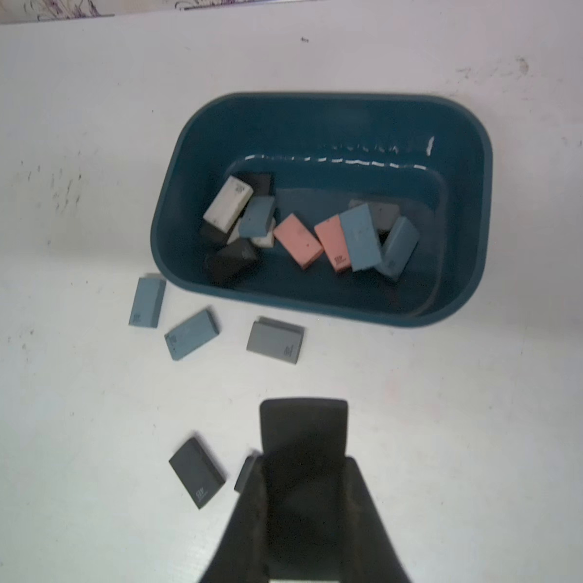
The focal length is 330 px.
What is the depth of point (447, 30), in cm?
33.6
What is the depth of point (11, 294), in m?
0.354
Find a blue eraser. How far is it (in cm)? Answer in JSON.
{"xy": [359, 231], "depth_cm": 25.4}
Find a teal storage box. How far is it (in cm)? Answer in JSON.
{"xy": [402, 150], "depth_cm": 28.8}
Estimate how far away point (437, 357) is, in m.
0.258
